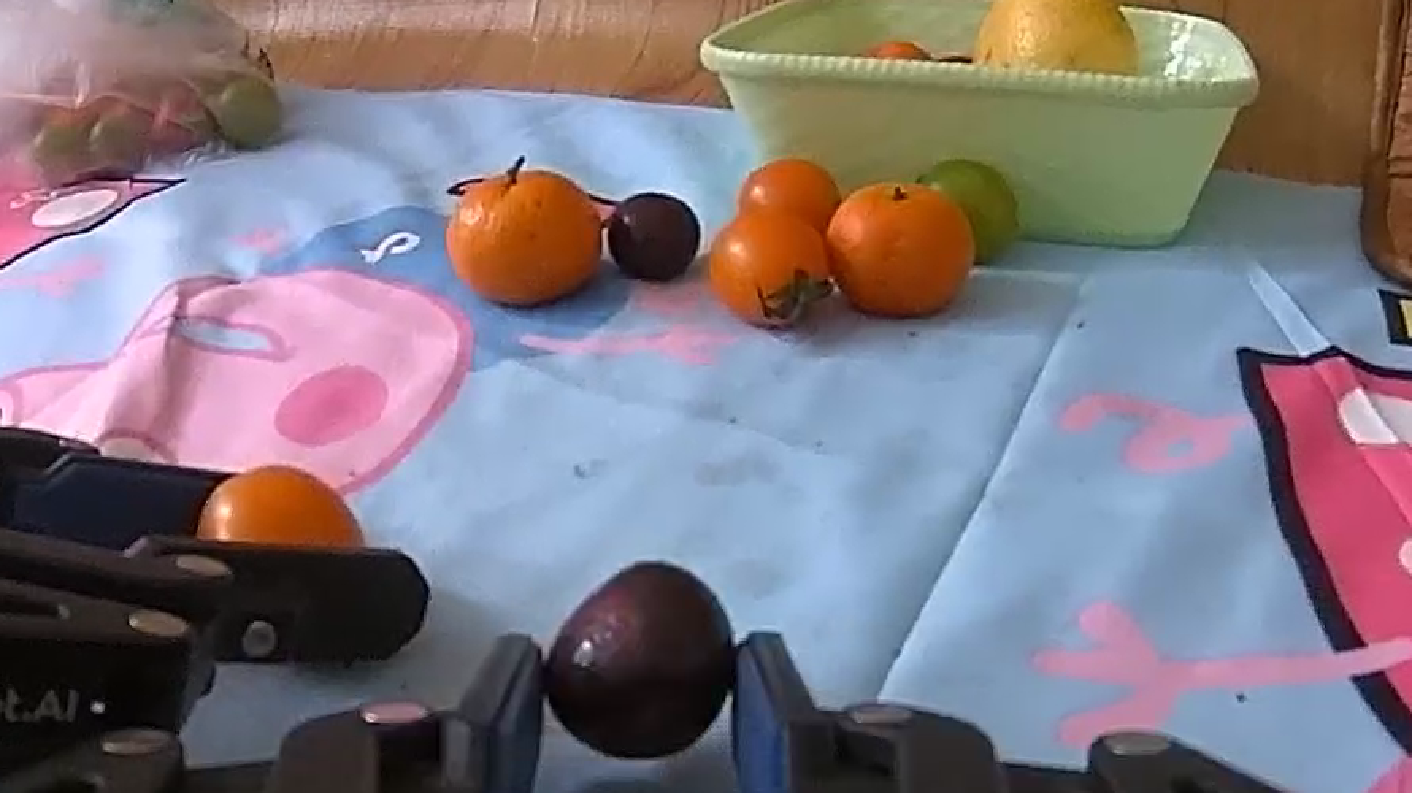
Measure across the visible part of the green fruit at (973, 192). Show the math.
Physical span ≈ 2.8 cm
Endpoints: (950, 160), (1010, 243)
Apparent span = √((1010 − 950)² + (243 − 160)²) = 102 px
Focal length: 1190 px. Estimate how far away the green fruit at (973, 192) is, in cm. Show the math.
Distance from the camera = focal length × physical span / apparent span = 1190 × 2.8 / 102 = 32.7 cm
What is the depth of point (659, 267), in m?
0.319
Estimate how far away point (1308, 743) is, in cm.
14.9
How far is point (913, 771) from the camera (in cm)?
8.8
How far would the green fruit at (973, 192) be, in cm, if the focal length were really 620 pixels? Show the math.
Distance from the camera = focal length × physical span / apparent span = 620 × 2.8 / 102 = 17.0 cm
